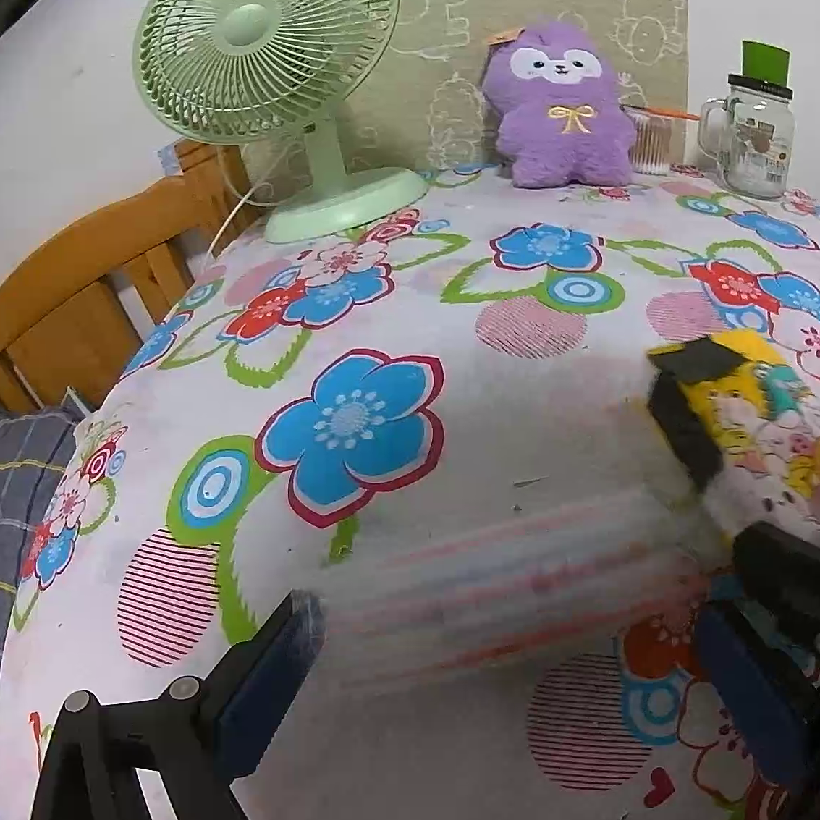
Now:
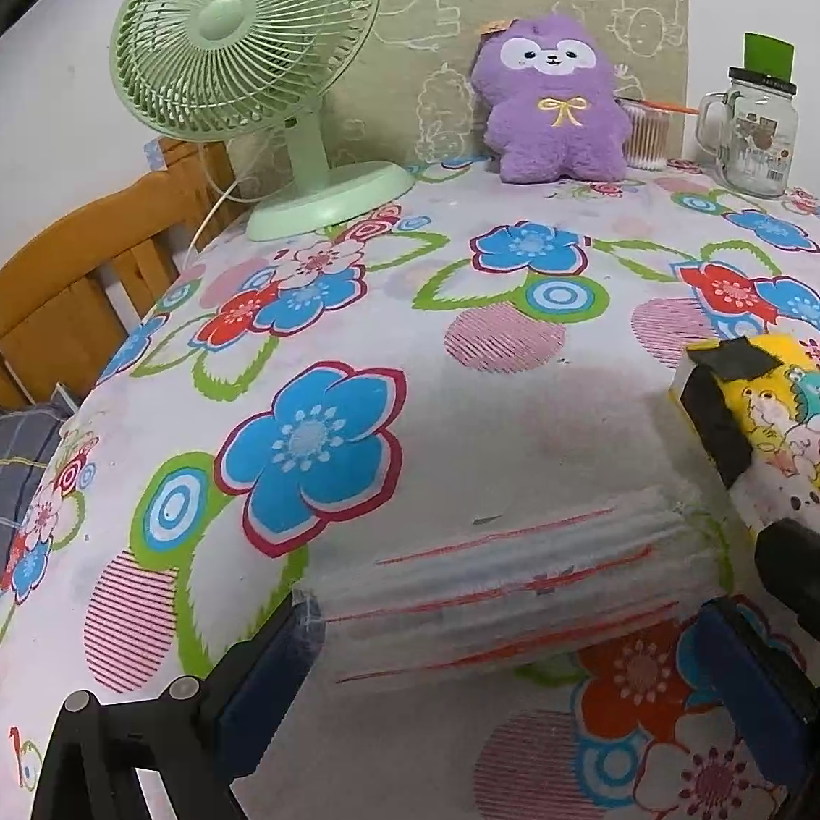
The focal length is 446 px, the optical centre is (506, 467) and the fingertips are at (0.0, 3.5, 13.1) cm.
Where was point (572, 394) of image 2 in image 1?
[595, 377]
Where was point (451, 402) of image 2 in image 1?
[485, 385]
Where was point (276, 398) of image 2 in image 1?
[315, 384]
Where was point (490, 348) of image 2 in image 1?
[518, 335]
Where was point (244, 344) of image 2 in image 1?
[275, 336]
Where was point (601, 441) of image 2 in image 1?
[625, 420]
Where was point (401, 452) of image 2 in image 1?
[442, 428]
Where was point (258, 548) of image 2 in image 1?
[305, 520]
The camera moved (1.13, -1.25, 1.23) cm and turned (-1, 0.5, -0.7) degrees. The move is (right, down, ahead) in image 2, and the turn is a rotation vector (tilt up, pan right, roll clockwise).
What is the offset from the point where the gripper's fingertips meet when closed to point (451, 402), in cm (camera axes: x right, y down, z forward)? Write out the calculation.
In image 1: (485, 385)
Lens distortion: small
With the camera's turn undone = (485, 385) rotated by (1, -0.5, 0.7) degrees = (482, 377)
Shift in x = 482 - 451 = 31 px
Pixels from centre = 482 - 506 = -24 px
Depth = (focal length * move right - pixels from centre * move ahead) / shift = (446 * 1.13 - (-24) * 1.23) / 31 = (503.98 - (-29.52)) / 31 = 533.5 / 31 = 17.2 cm
Right of the camera = (x - centre x) * depth / focal length = (451 - 506) * 17.2 / 446 = -2.1 cm
Down from the camera = (y - centre y) * depth / focal length = (402 - 467) * 17.2 / 446 = -2.5 cm
From the fingertips = (right, down, depth) - fingertips = (-2.1, -2.5, 17.2) - (0.0, 3.5, 13.1) = (-2.1, -6.0, 4.1) cm
Between the fingers? no
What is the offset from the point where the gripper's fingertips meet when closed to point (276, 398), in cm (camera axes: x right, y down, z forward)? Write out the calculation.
In image 1: (315, 384)
Lens distortion: too large to triangulate
Depth by eye ~ 17.8 cm
Right of the camera ~ -10.2 cm
Down from the camera ~ -3.1 cm
From the fingertips = (right, down, depth) - fingertips = (-10.2, -3.1, 17.8) - (0.0, 3.5, 13.1) = (-10.2, -6.6, 4.7) cm
Between the fingers? no
